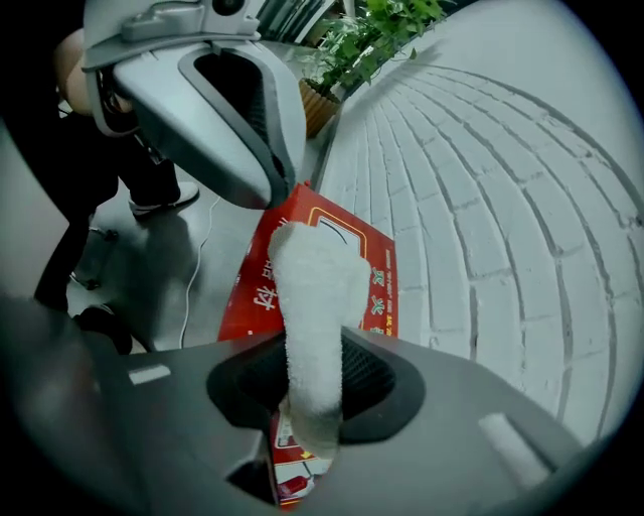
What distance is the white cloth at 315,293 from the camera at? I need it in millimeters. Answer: 88mm
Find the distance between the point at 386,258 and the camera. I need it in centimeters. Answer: 20.4cm
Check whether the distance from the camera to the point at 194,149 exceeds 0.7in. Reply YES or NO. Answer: YES
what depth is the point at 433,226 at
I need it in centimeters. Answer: 23.9cm
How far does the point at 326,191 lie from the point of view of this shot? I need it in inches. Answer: 29.5in
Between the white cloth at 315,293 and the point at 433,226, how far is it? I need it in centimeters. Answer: 26.8cm
